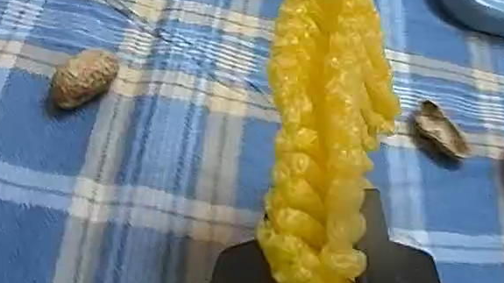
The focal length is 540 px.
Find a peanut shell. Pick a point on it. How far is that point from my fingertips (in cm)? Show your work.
Where the fingertips would meet: pixel (331, 205), depth ~ 13.1 cm
Peanut shell: pixel (440, 131), depth ~ 20.9 cm
Forward = object depth - fingertip depth = 20.9 - 13.1 = 7.8 cm
Right of the fingertips ~ 4.3 cm
Down from the fingertips ~ -0.8 cm
Total distance = sqrt(forward**2 + right**2 + down**2) = sqrt(7.8**2 + 4.3**2 + (-0.8)**2) = 8.9 cm
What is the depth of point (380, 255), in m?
0.091
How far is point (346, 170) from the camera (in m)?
0.091
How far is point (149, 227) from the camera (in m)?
0.148
